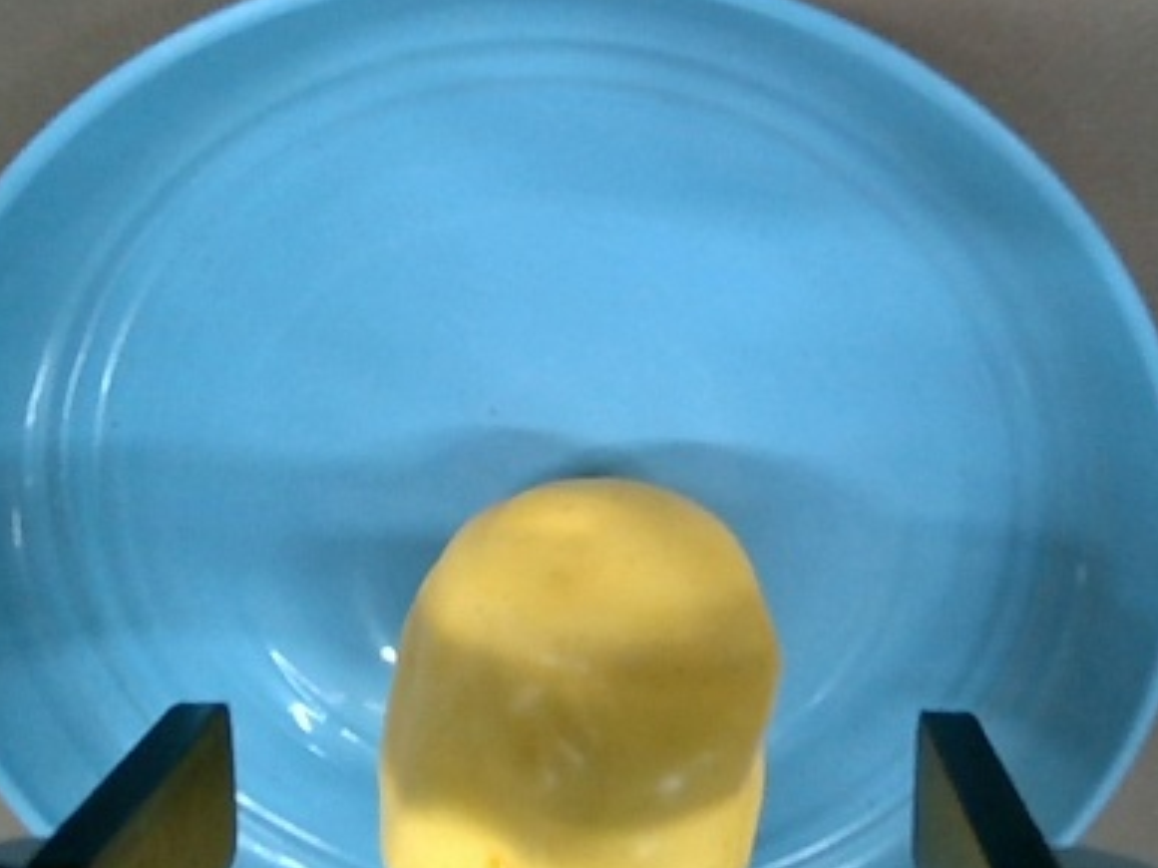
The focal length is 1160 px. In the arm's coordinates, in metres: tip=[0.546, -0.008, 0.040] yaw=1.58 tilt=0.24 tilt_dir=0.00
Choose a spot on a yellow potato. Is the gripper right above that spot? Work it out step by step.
Yellow potato: at (590, 653)
Where the gripper would land: (586, 734)
Gap right in the image: about 0.001 m
Gap up in the image: about 0.014 m
Image right, in the arm's axes = (cos(yaw), sin(yaw)) = (cos(1.58), sin(1.58)) = (-0.009, 1.000)
Image up, in the arm's axes = (-sin(yaw), cos(yaw)) = (-1.000, -0.009)
Move = gap right * image right + gap up * image up = 0.001 * (-0.009, 1.000) + 0.014 * (-1.000, -0.009) = (-0.014, 0.001) m
Goal = tip + move = (0.546, -0.008) + (-0.014, 0.001) = (0.532, -0.007) m
Distance to move = sqrt((-0.014)^2 + 0.001^2) = 0.014 m
Lined up (within 0.02 m)? 0.014 < 0.02, so yes
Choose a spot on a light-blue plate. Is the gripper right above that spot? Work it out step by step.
Light-blue plate: at (426, 234)
Where the gripper would land: (586, 734)
Gap right in the image: about -0.023 m
Gap up in the image: about 0.063 m
Image right, in the arm's axes = (cos(yaw), sin(yaw)) = (cos(1.58), sin(1.58)) = (-0.009, 1.000)
Image up, in the arm's axes = (-sin(yaw), cos(yaw)) = (-1.000, -0.009)
Move = gap right * image right + gap up * image up = -0.023 * (-0.009, 1.000) + 0.063 * (-1.000, -0.009) = (-0.063, -0.024) m
Goal = tip + move = (0.546, -0.008) + (-0.063, -0.024) = (0.483, -0.032) m
Distance to move = sqrt((-0.063)^2 + (-0.024)^2) = 0.067 m
Lined up (within 0.02 m)? 0.067 >= 0.02, so no
